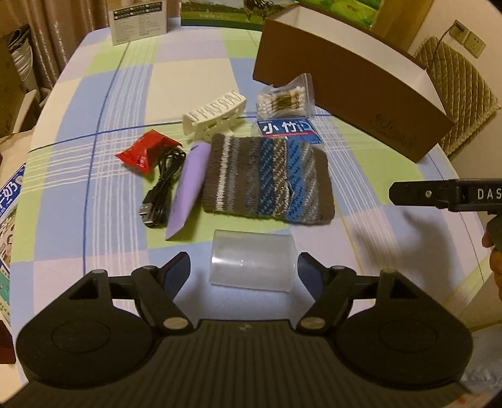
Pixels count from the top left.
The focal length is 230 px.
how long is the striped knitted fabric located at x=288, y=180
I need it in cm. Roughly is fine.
14
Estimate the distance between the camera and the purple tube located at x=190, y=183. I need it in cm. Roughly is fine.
22
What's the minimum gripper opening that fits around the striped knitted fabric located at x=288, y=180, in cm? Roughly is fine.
9
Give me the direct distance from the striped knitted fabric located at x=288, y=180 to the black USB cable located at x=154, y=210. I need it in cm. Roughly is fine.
14
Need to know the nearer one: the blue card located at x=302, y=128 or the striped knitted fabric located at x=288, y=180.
striped knitted fabric
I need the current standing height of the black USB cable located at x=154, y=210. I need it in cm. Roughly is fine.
2
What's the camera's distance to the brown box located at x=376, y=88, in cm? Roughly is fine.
28
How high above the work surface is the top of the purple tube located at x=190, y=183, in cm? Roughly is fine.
3
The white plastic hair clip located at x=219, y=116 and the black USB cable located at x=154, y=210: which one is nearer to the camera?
black USB cable
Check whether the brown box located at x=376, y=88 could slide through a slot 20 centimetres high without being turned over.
Yes.
